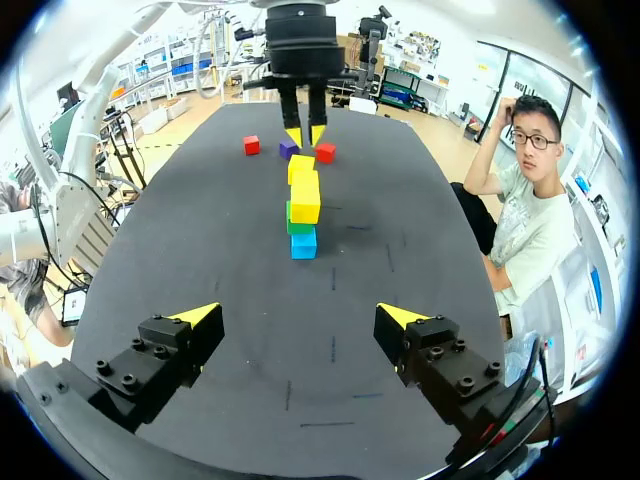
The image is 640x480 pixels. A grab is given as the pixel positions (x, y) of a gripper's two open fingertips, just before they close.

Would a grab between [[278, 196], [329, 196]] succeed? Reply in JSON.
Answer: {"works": true}

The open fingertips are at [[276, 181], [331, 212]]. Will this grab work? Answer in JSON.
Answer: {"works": true}

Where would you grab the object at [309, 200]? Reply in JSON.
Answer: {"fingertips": [[282, 197], [324, 196]]}

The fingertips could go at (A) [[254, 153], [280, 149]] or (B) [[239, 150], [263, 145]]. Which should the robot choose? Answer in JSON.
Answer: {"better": "B", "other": "slips"}

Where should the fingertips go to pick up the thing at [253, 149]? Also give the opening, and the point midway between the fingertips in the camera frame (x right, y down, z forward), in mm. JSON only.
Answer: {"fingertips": [[240, 150], [263, 146]], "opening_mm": 52, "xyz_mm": [-120, -184, 421]}

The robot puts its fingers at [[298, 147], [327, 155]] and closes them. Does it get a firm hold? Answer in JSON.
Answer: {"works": false, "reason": "finger_hits_object"}

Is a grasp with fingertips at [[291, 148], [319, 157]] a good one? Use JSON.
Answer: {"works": false, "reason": "finger_hits_object"}

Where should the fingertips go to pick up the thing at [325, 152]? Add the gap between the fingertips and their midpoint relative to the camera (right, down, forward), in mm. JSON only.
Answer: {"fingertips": [[311, 154], [339, 157]], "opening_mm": 58, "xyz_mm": [36, -160, 415]}

